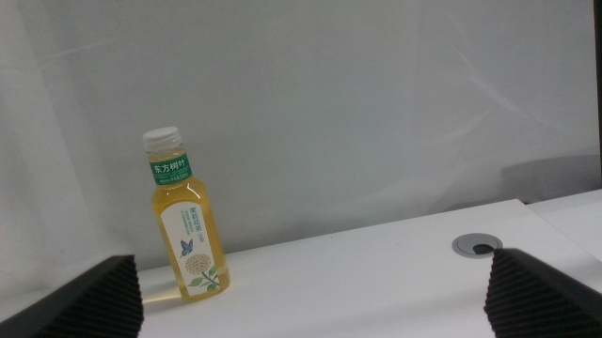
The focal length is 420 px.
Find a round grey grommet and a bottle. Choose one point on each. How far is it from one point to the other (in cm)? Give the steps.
Round grey grommet: at (473, 245), depth ≈ 53.4 cm
Bottle: at (181, 201), depth ≈ 48.5 cm
Offset across the image ≈ 35.7 cm
Depth offset = 53.4 - 48.5 = 4.9 cm
Total distance = sqrt(offset across the image^2 + depth offset^2) = sqrt(35.7^2 + 4.9^2) = 36.0 cm
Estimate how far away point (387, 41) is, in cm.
56.7
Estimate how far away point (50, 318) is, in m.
0.08
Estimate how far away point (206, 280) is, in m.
0.52
